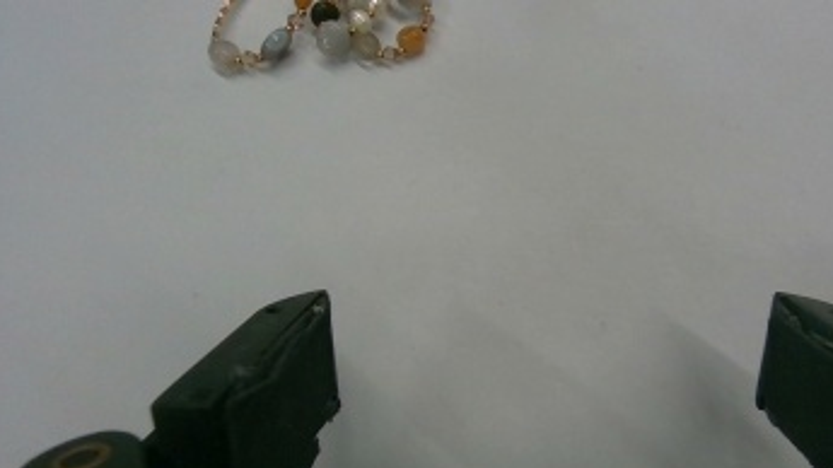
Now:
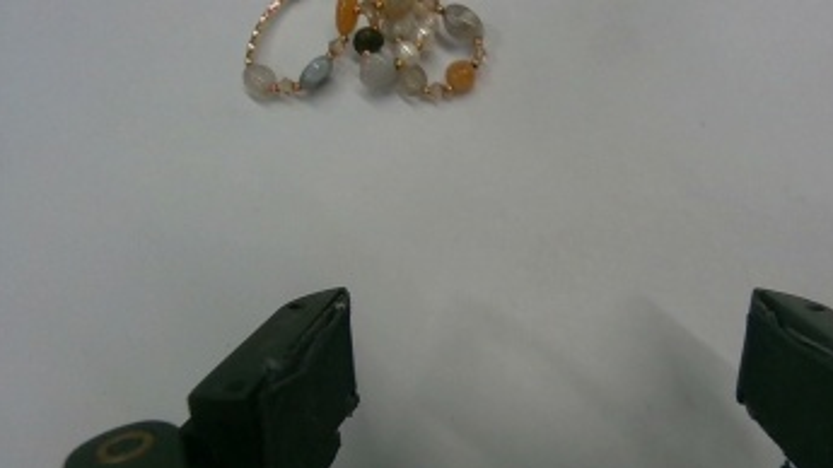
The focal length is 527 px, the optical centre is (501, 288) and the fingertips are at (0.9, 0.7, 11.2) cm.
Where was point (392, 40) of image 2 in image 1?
[347, 13]
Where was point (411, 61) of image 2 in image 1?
[364, 28]
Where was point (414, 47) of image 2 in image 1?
[365, 14]
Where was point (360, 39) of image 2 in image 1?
[317, 12]
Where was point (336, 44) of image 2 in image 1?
[295, 18]
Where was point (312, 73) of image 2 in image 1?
[272, 44]
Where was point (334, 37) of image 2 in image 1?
[292, 11]
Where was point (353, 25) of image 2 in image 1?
[310, 2]
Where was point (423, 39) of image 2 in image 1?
[375, 8]
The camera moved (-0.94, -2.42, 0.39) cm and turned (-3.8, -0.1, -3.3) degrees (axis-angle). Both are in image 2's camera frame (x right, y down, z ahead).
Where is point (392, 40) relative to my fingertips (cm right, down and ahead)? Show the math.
In image 1: (347, 13)
Lens distortion: small
Without the rotation = (347, 13) rotated by (3.8, 0.1, 3.3) degrees = (360, -42)
Parallax in y = -42 - 40 = -82 px
Pixels from centre = -42 - 288 = -330 px
Depth = (focal length × move down - pixels from centre × move ahead) / parallax = (527 × (-2.42) - (-330) × 0.39) / (-82) = (-1275.34 - (-128.7)) / (-82) = -1146.64 / (-82) = 14.0 cm
Right of the camera = (x - centre x) × depth / focal length = (392 - 501) × 14.0 / 527 = -2.9 cm
Down from the camera = (y - centre y) × depth / focal length = (40 - 288) × 14.0 / 527 = -6.6 cm
From the fingertips = (right, down, depth) - fingertips = (-2.9, -6.6, 14.0) - (0.9, 0.7, 11.2) = (-3.8, -7.3, 2.8) cm
Would closing now pinch that exact spot? no
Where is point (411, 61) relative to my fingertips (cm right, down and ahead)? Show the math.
In image 1: (364, 28)
Lens distortion: small
Without the rotation = (364, 28) rotated by (3.8, 0.1, 3.3) degrees = (377, -25)
Parallax in y = -25 - 61 = -86 px
Pixels from centre = -25 - 288 = -313 px
Depth = (focal length × move down - pixels from centre × move ahead) / parallax = (527 × (-2.42) - (-313) × 0.39) / (-86) = (-1275.34 - (-122.07)) / (-86) = -1153.27 / (-86) = 13.4 cm
Right of the camera = (x - centre x) × depth / focal length = (411 - 501) × 13.4 / 527 = -2.3 cm
Down from the camera = (y - centre y) × depth / focal length = (61 - 288) × 13.4 / 527 = -5.8 cm
From the fingertips = (right, down, depth) - fingertips = (-2.3, -5.8, 13.4) - (0.9, 0.7, 11.2) = (-3.2, -6.5, 2.2) cm
Would closing now pinch that exact spot? no
